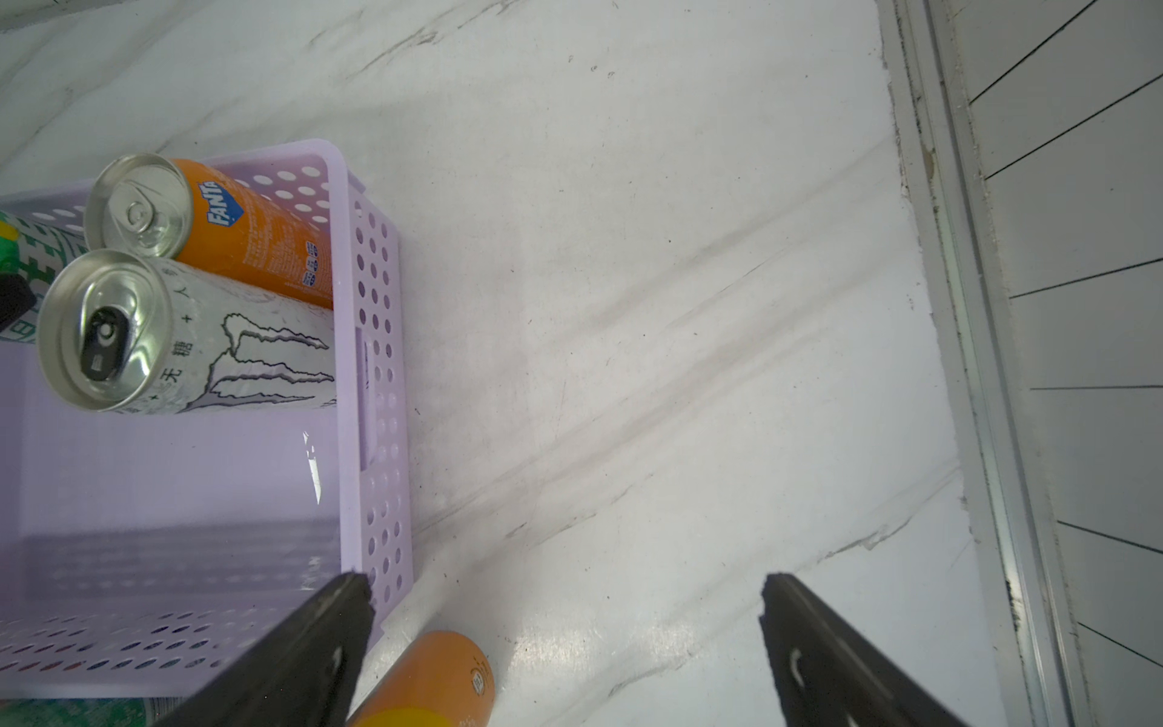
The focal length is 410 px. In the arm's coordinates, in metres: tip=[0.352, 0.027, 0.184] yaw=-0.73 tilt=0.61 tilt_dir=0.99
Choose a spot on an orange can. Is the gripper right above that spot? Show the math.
Orange can: at (438, 690)
Spot straight below the gripper: (595, 486)
Offset right in the picture ≈ -0.078 m
Offset up in the picture ≈ -0.088 m
Picture right, in the arm's axes = (cos(yaw), sin(yaw)) = (cos(-0.73), sin(-0.73)) = (0.745, -0.667)
Picture up, in the arm's axes = (-sin(yaw), cos(yaw)) = (0.667, 0.745)
Move = offset right * picture right + offset up * picture up = -0.078 * (0.745, -0.667) + (-0.088) * (0.667, 0.745) = (-0.117, -0.014) m
Goal = tip + move = (0.352, 0.027) + (-0.117, -0.014) = (0.235, 0.013) m
Distance to move = sqrt((-0.117)^2 + (-0.014)^2) = 0.118 m
Lined up (within 0.02 m)? 0.118 >= 0.02, so no
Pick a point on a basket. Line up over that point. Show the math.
Basket: at (171, 528)
Spot straight below the gripper: (595, 486)
Offset right in the picture ≈ -0.305 m
Offset up in the picture ≈ -0.035 m
Picture right, in the arm's axes = (cos(yaw), sin(yaw)) = (cos(-0.73), sin(-0.73)) = (0.745, -0.667)
Picture up, in the arm's axes = (-sin(yaw), cos(yaw)) = (0.667, 0.745)
Move = offset right * picture right + offset up * picture up = -0.305 * (0.745, -0.667) + (-0.035) * (0.667, 0.745) = (-0.251, 0.177) m
Goal = tip + move = (0.352, 0.027) + (-0.251, 0.177) = (0.101, 0.204) m
Distance to move = sqrt((-0.251)^2 + 0.177^2) = 0.307 m
Lined up already (within 0.02 m)? 0.307 >= 0.02, so no
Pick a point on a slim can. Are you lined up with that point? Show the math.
Slim can: at (159, 337)
Spot straight below the gripper: (595, 486)
Offset right in the picture ≈ -0.149 m
Offset up in the picture ≈ 0.064 m
Picture right, in the arm's axes = (cos(yaw), sin(yaw)) = (cos(-0.73), sin(-0.73)) = (0.745, -0.667)
Picture up, in the arm's axes = (-sin(yaw), cos(yaw)) = (0.667, 0.745)
Move = offset right * picture right + offset up * picture up = -0.149 * (0.745, -0.667) + 0.064 * (0.667, 0.745) = (-0.068, 0.147) m
Goal = tip + move = (0.352, 0.027) + (-0.068, 0.147) = (0.284, 0.174) m
Distance to move = sqrt((-0.068)^2 + 0.147^2) = 0.162 m
Lined up (within 0.02 m)? 0.162 >= 0.02, so no
